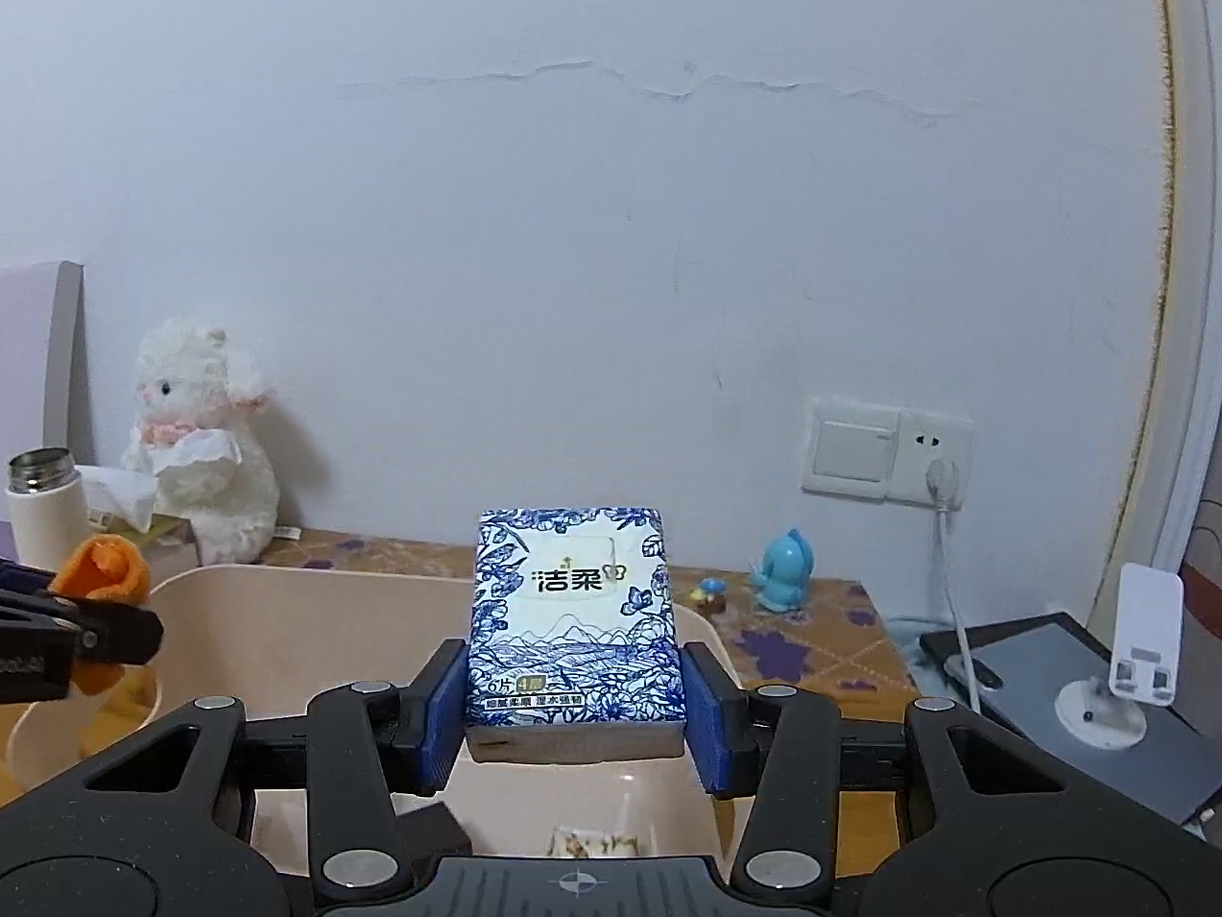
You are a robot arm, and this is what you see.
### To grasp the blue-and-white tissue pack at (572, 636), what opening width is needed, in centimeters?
I'd put it at 4 centimeters.

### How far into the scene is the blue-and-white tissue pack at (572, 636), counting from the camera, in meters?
0.14 meters from the camera.

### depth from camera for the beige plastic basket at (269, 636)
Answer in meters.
I'd estimate 0.38 meters.

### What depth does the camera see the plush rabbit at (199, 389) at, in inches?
Roughly 23 inches from the viewpoint.

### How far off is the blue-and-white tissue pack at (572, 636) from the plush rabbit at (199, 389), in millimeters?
It's about 568 millimeters.

